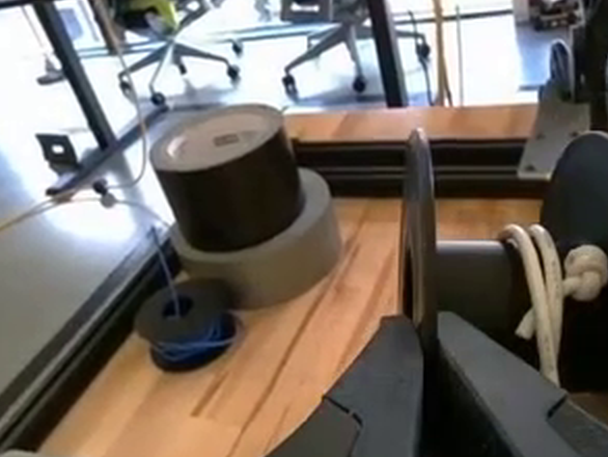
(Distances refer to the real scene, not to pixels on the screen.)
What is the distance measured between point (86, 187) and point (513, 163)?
8.530 feet

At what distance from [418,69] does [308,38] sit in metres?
0.941

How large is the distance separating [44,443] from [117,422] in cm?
5.1

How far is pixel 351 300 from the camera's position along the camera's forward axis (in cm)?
51.3

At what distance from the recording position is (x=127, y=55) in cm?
364.2

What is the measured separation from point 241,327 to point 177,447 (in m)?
0.111

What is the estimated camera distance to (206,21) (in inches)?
144.01

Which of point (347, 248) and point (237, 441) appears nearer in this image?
point (237, 441)

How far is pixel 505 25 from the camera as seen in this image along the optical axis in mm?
3192

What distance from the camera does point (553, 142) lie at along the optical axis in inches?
22.98

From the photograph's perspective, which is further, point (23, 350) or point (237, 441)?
point (23, 350)

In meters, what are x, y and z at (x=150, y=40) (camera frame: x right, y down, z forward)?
(-0.803, -0.988, 3.598)

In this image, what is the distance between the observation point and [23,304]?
2280mm

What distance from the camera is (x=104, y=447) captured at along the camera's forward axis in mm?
453

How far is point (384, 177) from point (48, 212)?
2474mm

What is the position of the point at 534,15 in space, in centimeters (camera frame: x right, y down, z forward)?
(108.3, -99.9, 309.0)

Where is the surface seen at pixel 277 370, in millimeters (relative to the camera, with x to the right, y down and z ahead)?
(-18, 100, 471)

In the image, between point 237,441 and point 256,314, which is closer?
point 237,441

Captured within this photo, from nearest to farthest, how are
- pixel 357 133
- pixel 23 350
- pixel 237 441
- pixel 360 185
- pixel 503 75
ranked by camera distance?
pixel 237 441, pixel 360 185, pixel 357 133, pixel 23 350, pixel 503 75

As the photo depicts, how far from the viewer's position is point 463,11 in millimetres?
3314

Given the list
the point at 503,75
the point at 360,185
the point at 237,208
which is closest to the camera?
the point at 237,208

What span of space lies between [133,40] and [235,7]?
0.565 metres

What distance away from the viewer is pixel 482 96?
2.623 meters
